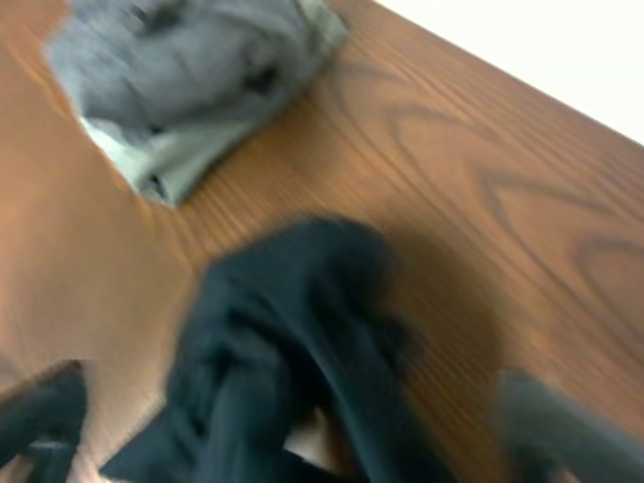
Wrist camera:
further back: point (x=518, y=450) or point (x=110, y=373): Point (x=110, y=373)
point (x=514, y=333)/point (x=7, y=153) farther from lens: Point (x=7, y=153)
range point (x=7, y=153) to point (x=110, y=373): 0.336 m
